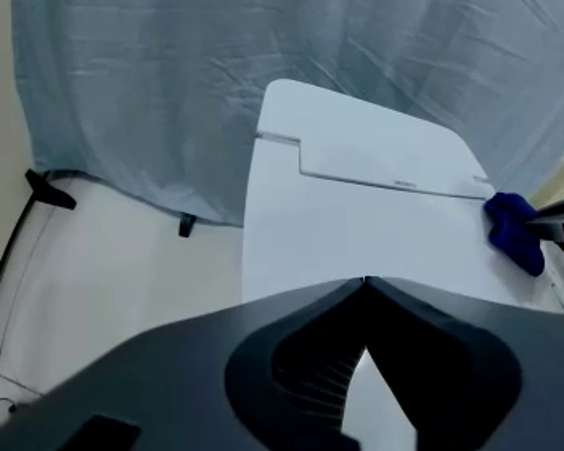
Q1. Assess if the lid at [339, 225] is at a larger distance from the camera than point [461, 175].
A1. no

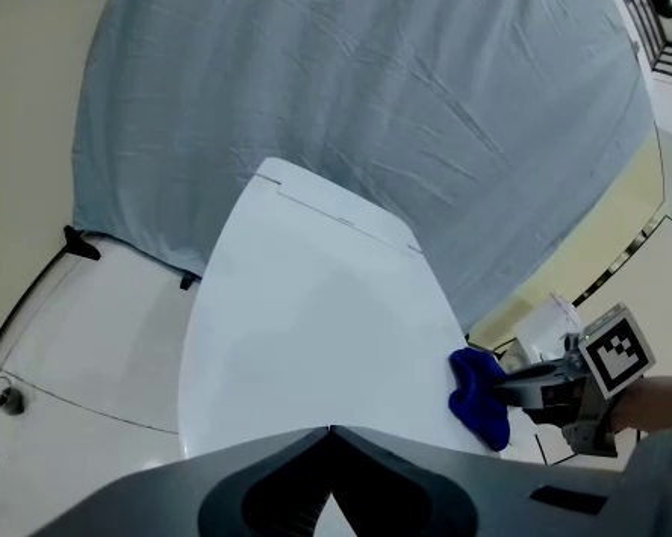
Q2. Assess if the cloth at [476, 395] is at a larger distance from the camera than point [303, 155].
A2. no

